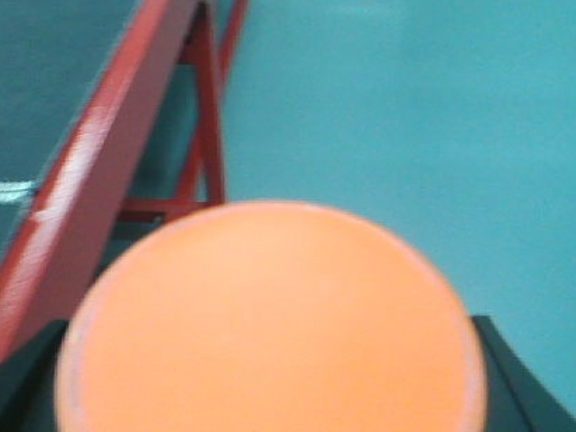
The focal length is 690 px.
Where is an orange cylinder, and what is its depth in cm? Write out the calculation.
Location: (269, 370)
Edge pixels: (58, 367), (481, 367)
Span in pixels = 481 - 58 = 423 px
Actual span ≈ 5.3 cm
Depth = focal length * actual span / span in pixels = 690 * 5.3 / 423 = 8.6 cm
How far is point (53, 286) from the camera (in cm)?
56.6
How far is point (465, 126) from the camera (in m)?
1.838
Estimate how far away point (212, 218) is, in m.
0.108
